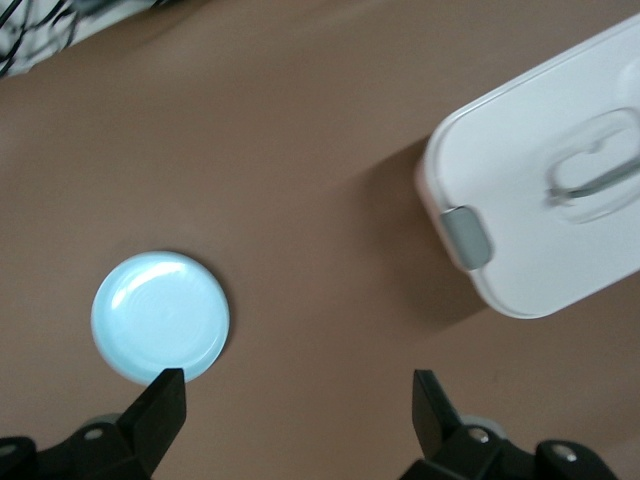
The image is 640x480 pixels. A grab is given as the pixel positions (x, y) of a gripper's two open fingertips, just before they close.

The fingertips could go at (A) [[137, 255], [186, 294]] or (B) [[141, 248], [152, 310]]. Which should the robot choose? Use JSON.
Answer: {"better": "B", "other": "too_narrow"}

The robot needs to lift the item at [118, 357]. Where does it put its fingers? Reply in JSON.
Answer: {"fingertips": [[118, 259], [160, 310]]}

